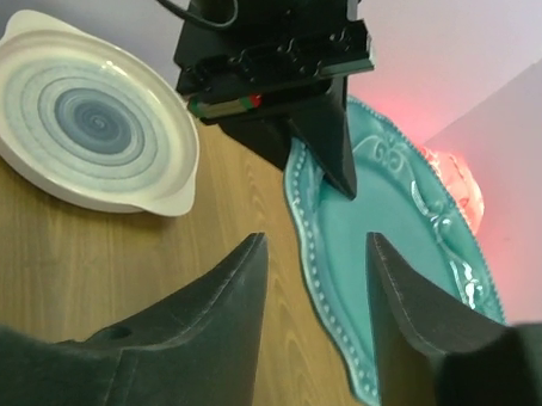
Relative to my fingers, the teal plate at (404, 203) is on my right.
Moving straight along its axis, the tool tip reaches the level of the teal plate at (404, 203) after 0.106 m.
